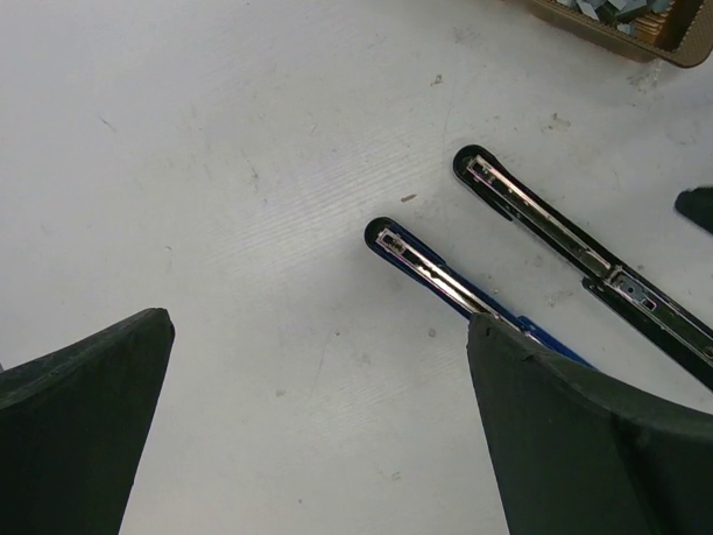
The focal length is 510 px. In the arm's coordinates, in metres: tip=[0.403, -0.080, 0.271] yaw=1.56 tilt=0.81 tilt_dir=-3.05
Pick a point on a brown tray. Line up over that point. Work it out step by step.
Brown tray: pixel (678, 34)
Where the gripper would land: (363, 258)
Error right in the picture ≈ 0.208 m
Error up in the picture ≈ 0.155 m
Picture right, in the arm's axes = (cos(yaw), sin(yaw)) = (cos(1.56), sin(1.56)) = (0.011, 1.000)
Picture up, in the arm's axes = (-sin(yaw), cos(yaw)) = (-1.000, 0.011)
Move = error right × picture right + error up × picture up = 0.208 × (0.011, 1.000) + 0.155 × (-1.000, 0.011) = (-0.153, 0.210) m
New position = tip + move = (0.403, -0.080) + (-0.153, 0.210) = (0.250, 0.130) m
Distance to move = √((-0.153)² + 0.210²) = 0.260 m
Lined up to begin with (within 0.02 m)? 0.260 ≥ 0.02, so no
